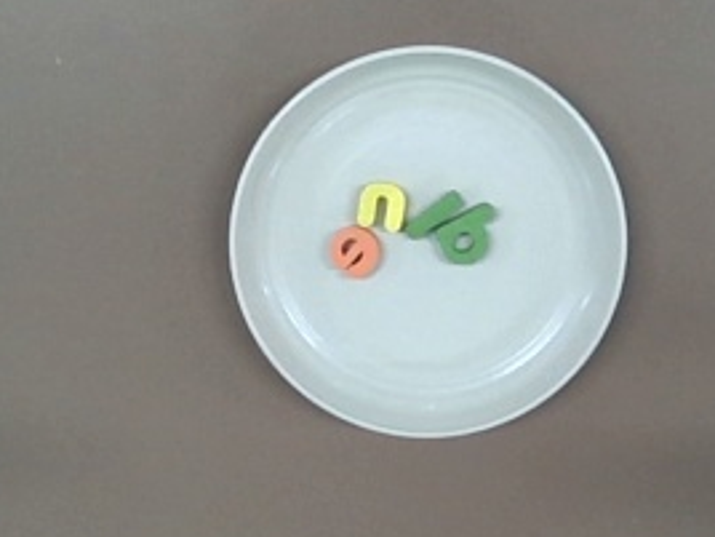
Is the separation between the plate @ 532,327 and the camera under 950 mm? Answer: Yes
Tell me how far into the scene the spot at pixel 57,4 sits, measured from the camera. [millimetres] Reply in plain English. Answer: The depth is 532 mm.
camera to the spot at pixel 81,407 distance pls
[millimetres] Reply in plain English. Answer: It's about 573 mm away.
Depth of the spot at pixel 102,450 from the viewer, in millimetres? Reply in plain English. Answer: Depth: 577 mm.
